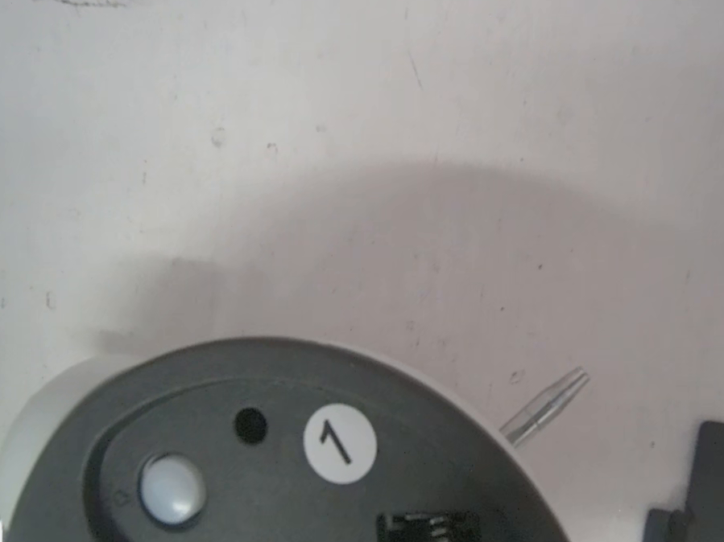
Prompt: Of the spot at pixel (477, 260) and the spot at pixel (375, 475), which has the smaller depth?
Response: spot at pixel (375, 475)

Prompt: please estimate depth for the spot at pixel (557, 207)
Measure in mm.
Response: 138

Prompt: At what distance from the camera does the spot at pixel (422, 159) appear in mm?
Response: 147

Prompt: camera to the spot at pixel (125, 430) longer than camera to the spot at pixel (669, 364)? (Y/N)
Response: N

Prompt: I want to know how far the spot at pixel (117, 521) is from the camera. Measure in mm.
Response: 93

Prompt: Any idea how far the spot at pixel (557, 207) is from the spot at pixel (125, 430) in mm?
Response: 109

